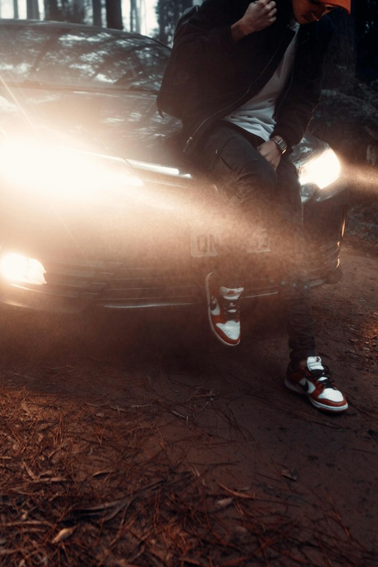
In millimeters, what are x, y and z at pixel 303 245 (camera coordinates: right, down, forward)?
(522, -175, 2662)

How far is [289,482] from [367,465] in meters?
0.32

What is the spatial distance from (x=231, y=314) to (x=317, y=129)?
4301 mm

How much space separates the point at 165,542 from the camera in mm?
1744

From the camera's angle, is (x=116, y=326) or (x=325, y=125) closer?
(x=116, y=326)

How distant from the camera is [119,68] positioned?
158 inches

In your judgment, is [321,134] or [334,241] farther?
[321,134]

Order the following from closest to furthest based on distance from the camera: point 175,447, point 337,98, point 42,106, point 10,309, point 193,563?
1. point 193,563
2. point 175,447
3. point 10,309
4. point 42,106
5. point 337,98

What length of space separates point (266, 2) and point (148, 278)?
132cm

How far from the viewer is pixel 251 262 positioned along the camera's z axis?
2.70 meters

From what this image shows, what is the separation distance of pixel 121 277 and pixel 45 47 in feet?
7.08

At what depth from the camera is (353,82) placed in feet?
22.8

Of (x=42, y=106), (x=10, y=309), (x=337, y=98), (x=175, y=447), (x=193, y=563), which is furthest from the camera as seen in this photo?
(x=337, y=98)

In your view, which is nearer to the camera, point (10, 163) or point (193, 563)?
point (193, 563)

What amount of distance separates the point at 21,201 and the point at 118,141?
2.13ft

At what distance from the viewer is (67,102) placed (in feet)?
10.8

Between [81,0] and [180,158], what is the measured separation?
31.1 metres

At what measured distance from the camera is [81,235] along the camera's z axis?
248 cm

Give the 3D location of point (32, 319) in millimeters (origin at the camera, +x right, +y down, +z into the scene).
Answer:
(-689, 154, 2633)

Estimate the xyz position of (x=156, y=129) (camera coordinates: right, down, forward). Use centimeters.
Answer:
(-18, -85, 316)

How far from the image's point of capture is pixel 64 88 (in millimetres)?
3511

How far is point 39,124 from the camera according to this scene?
9.33ft

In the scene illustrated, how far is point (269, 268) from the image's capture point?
2738 millimetres
